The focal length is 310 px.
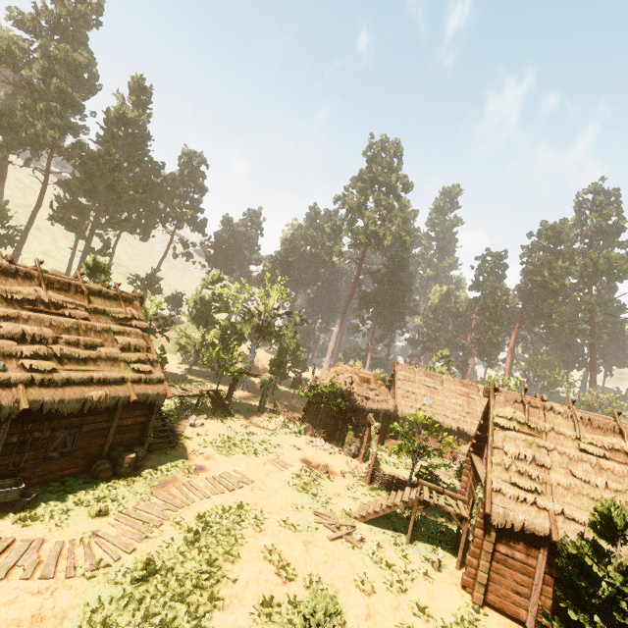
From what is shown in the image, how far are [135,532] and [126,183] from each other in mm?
46040

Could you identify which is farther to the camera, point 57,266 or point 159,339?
point 57,266

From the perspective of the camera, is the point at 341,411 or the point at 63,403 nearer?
the point at 63,403

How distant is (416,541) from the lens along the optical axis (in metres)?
14.5

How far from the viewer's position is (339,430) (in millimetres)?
27453

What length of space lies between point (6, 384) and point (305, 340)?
69.1 m

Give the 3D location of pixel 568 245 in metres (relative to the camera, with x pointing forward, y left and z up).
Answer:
(63.88, -51.80, 13.87)

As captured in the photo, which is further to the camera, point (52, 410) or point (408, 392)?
point (408, 392)

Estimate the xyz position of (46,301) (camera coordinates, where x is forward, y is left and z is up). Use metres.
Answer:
(13.00, 11.07, 0.51)

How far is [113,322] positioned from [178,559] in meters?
10.9

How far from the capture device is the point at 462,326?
2982 inches

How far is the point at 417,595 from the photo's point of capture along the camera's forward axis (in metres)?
11.7

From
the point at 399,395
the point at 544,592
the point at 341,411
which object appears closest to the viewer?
the point at 544,592

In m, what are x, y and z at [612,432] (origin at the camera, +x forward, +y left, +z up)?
(13.88, -13.21, -5.23)

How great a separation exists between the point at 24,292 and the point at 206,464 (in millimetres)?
11571

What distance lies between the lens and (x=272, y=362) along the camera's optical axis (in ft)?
136

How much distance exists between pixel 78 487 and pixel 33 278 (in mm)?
8775

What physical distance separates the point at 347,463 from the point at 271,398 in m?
17.9

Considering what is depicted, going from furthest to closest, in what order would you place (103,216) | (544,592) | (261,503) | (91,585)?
1. (103,216)
2. (261,503)
3. (544,592)
4. (91,585)

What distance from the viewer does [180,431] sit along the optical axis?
64.0ft

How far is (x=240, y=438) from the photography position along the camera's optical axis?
21766 millimetres

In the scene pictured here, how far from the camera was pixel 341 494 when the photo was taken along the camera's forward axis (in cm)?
1769

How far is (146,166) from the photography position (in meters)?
52.7
